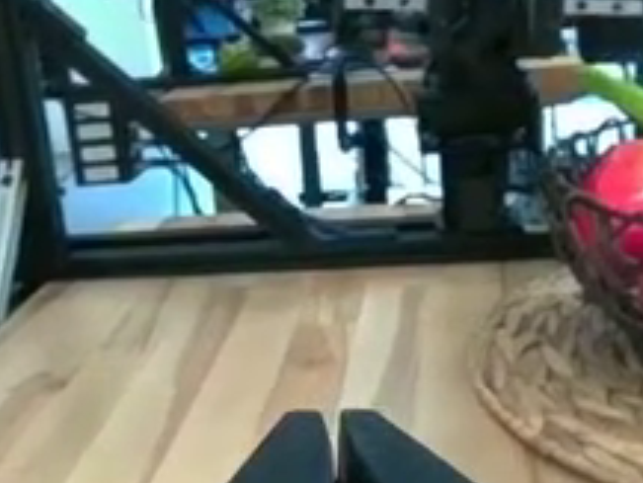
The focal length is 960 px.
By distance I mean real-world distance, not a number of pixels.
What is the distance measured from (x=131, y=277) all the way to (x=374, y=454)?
2.311 ft

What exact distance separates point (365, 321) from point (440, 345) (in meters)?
0.065

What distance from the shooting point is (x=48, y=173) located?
76.8 cm

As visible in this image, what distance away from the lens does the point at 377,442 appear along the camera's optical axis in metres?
0.097

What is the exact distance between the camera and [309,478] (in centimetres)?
8.7

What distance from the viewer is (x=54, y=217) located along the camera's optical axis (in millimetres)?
774

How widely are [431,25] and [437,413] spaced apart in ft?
0.696

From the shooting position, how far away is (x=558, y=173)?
0.566m

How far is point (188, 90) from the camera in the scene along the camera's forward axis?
170.6 centimetres

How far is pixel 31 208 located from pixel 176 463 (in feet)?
1.162

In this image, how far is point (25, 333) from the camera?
2.221ft

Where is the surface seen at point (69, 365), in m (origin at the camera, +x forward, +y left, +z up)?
(0.611, 0.161, -0.080)

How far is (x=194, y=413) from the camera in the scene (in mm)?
537

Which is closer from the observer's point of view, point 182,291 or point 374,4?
point 374,4

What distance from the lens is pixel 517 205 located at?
0.761m

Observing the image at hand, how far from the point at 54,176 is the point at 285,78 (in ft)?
3.113

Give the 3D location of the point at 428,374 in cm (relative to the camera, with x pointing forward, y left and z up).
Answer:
(56.5, -6.1, -7.8)

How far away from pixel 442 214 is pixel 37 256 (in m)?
0.323

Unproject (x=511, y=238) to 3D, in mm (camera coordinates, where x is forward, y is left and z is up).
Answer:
(735, -139, 1)
